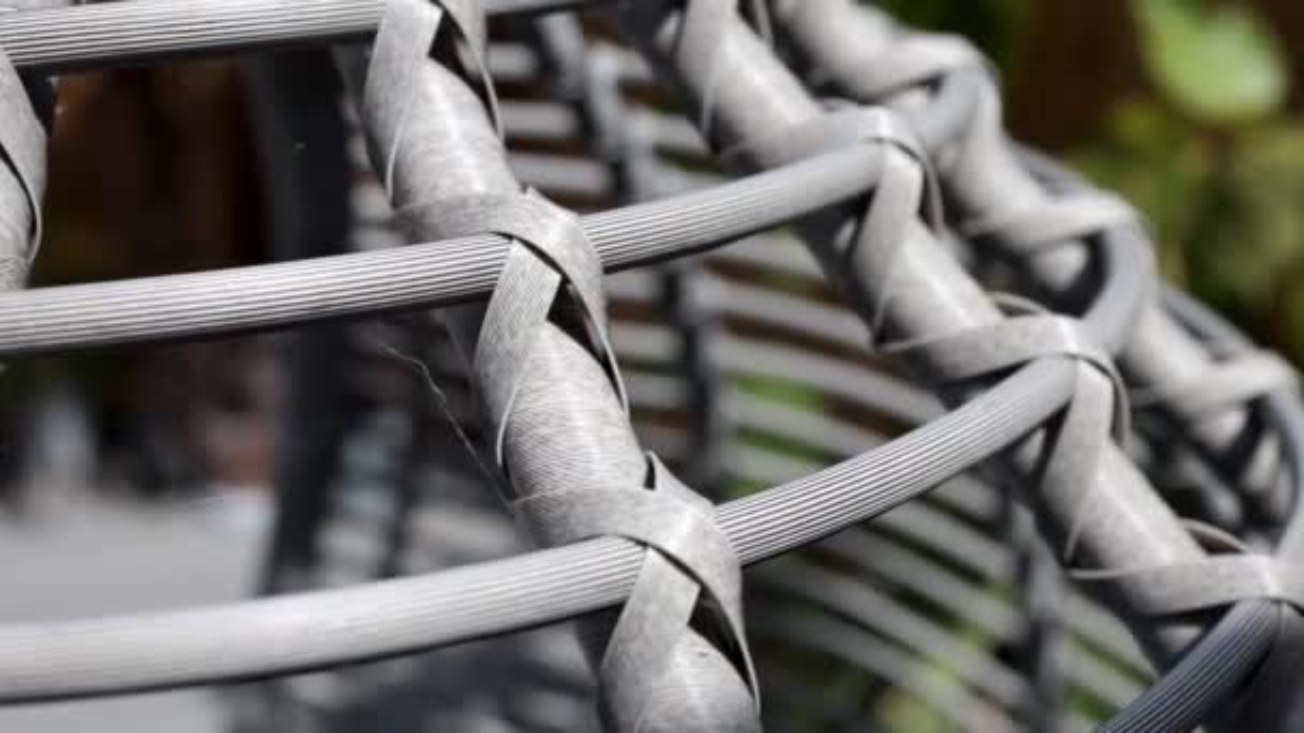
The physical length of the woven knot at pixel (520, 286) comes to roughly 4.2 cm.
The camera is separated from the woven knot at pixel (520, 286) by 40.6 cm.
